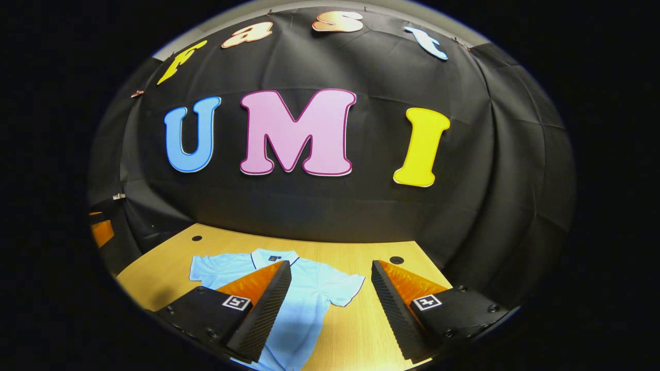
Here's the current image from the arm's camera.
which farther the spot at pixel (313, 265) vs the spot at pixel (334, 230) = The spot at pixel (334, 230).
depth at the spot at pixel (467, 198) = 0.519 meters.
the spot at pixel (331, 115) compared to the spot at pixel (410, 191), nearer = The spot at pixel (331, 115).
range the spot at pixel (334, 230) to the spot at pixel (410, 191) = 0.322 meters.
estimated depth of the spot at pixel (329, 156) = 0.486 meters.
